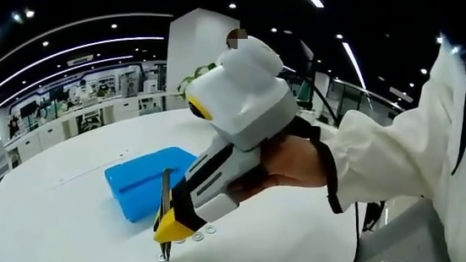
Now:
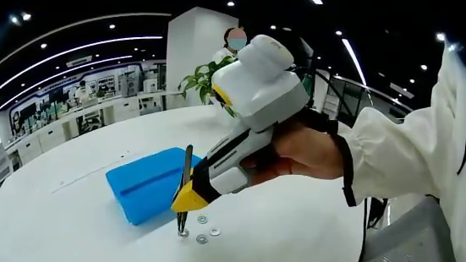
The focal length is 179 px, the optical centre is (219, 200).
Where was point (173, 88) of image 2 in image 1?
[173, 89]
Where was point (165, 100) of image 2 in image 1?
[165, 101]
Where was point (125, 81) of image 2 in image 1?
[125, 81]
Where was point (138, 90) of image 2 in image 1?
[138, 90]
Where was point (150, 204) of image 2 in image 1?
[147, 202]
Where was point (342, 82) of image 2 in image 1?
[342, 86]
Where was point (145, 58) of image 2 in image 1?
[146, 59]
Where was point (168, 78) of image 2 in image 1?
[168, 79]
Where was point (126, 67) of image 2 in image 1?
[127, 67]
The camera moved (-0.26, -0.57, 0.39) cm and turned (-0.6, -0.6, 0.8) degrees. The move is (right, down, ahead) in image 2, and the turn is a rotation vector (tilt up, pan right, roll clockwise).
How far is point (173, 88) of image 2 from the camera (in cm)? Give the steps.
Same point in image 1: (173, 89)
Lens distortion: too large to triangulate
Estimated depth ≈ 232.1 cm
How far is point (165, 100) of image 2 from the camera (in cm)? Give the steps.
Same point in image 1: (165, 101)
Lens distortion: too large to triangulate
Estimated depth ≈ 267.5 cm
